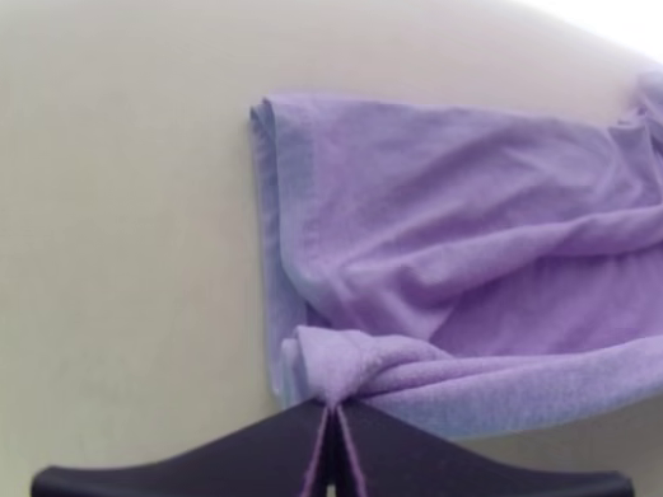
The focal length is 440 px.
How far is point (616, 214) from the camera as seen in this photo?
0.922 feet

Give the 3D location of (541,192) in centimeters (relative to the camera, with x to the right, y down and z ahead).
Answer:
(14.5, -4.1, 27.8)

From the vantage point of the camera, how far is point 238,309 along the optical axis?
212 millimetres

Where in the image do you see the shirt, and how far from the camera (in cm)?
(513,221), 26.4 cm

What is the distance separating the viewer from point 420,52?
0.318 meters

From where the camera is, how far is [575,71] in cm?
37.8

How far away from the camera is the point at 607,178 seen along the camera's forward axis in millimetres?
308

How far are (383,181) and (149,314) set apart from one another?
14.5 centimetres

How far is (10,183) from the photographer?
0.206 metres

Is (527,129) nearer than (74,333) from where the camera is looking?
No

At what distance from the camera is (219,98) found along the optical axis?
25.7 centimetres

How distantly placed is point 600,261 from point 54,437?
1.177ft

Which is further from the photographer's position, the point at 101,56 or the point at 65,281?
the point at 101,56

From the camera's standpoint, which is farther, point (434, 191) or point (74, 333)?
point (434, 191)

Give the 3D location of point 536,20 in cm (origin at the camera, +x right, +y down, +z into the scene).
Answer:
(22.2, -25.5, 39.7)

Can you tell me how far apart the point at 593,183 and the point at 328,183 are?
217mm

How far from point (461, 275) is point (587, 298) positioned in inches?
4.36

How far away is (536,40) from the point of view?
379 mm
